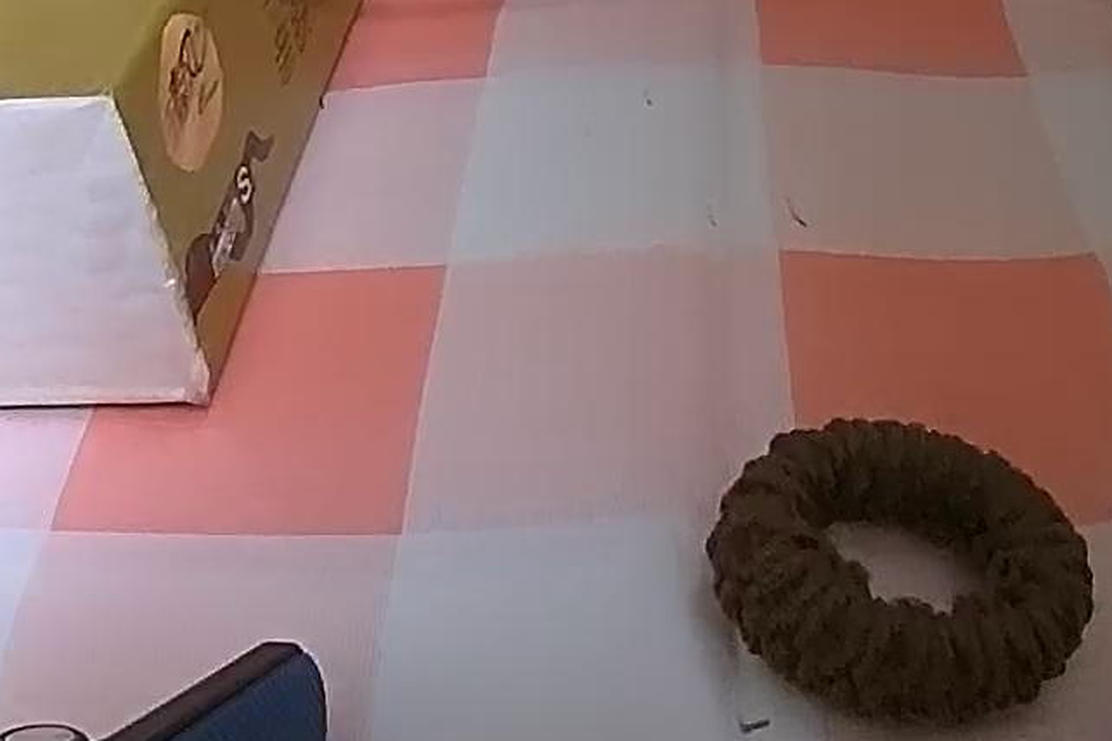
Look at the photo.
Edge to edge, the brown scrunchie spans 4.7 cm.
